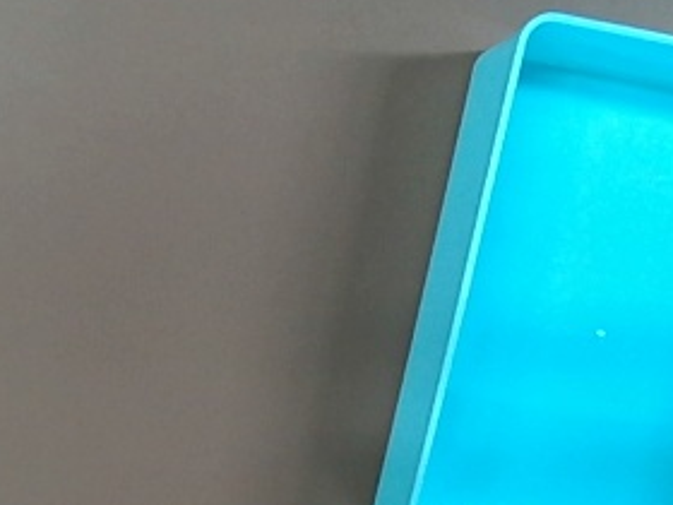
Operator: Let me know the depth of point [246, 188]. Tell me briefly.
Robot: Somewhere near 53.6 cm.
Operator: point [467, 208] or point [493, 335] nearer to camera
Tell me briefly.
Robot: Point [467, 208] is closest.
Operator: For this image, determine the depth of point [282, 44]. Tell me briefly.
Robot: I'd say 52.7 cm.
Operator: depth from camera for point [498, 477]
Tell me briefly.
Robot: That's 58.2 cm.
